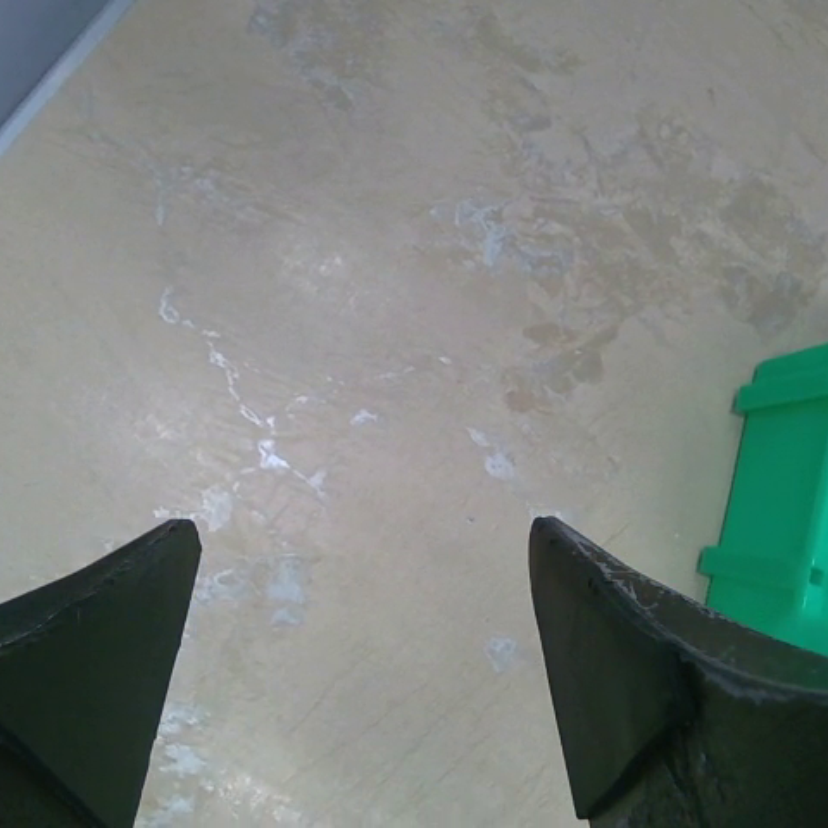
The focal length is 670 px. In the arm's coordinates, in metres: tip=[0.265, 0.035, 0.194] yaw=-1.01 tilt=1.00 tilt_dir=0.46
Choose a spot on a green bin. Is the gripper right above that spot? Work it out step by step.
Green bin: pixel (825, 561)
Where the gripper would land: (320, 529)
Gap right in the image ≈ 0.206 m
Gap up in the image ≈ -0.014 m
Image right, in the arm's axes = (cos(yaw), sin(yaw)) = (cos(-1.01), sin(-1.01)) = (0.532, -0.847)
Image up, in the arm's axes = (-sin(yaw), cos(yaw)) = (0.847, 0.532)
Move = gap right × image right + gap up × image up = 0.206 × (0.532, -0.847) + (-0.014) × (0.847, 0.532) = (0.098, -0.182) m
New position = tip + move = (0.265, 0.035) + (0.098, -0.182) = (0.363, -0.147) m
Length of the move = √(0.098² + (-0.182)²) = 0.207 m
Lined up (within 0.02 m)? 0.207 ≥ 0.02, so no
